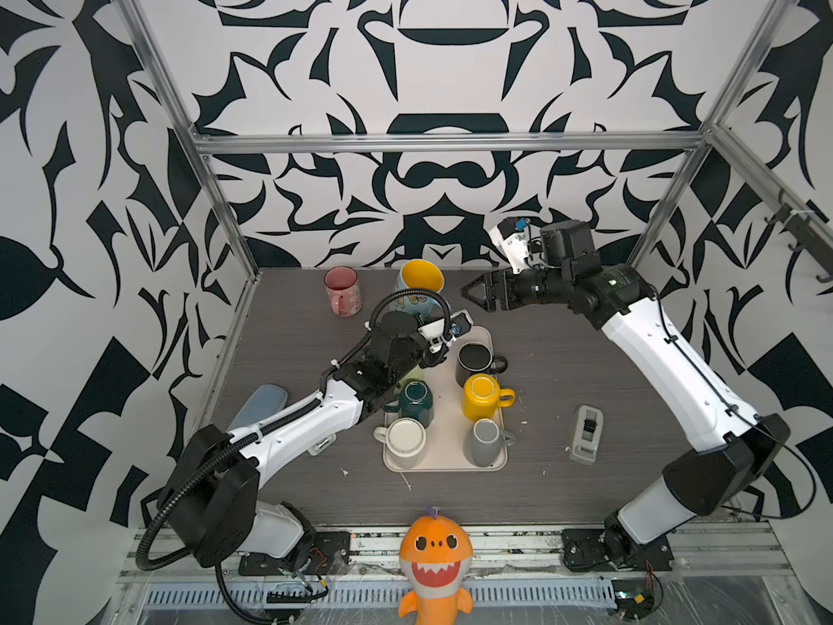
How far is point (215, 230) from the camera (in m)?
1.097
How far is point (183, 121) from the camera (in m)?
0.902
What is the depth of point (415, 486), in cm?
83.5
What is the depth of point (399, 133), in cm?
92.3
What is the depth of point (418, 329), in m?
0.720
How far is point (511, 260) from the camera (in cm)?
64.7
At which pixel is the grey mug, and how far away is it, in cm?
(483, 443), 79.1 cm
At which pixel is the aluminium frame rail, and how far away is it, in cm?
(201, 143), 94.3 cm
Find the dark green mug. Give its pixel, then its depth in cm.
(415, 400), 83.8 cm
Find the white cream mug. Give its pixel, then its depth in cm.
(404, 438), 81.9 cm
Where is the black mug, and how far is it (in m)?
(474, 359), 0.924 m
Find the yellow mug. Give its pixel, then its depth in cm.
(484, 397), 85.9 cm
